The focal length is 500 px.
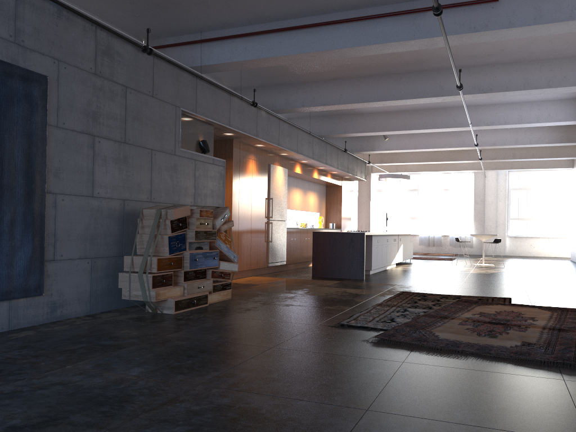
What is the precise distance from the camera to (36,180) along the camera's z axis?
4906 mm

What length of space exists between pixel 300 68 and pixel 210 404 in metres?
7.49

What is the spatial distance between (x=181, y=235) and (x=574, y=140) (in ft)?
38.3

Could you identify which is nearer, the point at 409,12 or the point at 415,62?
the point at 409,12

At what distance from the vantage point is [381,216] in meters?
24.1

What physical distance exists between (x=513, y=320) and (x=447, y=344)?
5.46 feet

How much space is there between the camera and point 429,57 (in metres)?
8.46

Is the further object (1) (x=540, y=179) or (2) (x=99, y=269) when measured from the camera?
(1) (x=540, y=179)

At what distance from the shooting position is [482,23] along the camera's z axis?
6.11m

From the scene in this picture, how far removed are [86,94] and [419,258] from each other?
14547mm

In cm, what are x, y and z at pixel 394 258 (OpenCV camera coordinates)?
(231, 86, 1357)

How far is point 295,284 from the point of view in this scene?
8991 mm

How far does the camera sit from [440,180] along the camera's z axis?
23113mm

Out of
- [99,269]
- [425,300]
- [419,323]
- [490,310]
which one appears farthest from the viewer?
[425,300]

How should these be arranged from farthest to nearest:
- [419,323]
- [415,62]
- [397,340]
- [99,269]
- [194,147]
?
[415,62]
[194,147]
[99,269]
[419,323]
[397,340]

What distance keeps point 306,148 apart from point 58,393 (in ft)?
30.9

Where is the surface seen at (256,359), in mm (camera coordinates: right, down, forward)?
(-400, 1015, 3808)

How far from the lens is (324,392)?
3068 mm

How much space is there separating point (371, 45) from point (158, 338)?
4.59 meters

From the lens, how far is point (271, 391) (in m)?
3.07

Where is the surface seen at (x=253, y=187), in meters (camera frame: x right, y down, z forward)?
(-1.16, -0.83, 10.36)

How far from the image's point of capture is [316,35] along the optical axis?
6.90 metres

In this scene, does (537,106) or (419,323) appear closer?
(419,323)
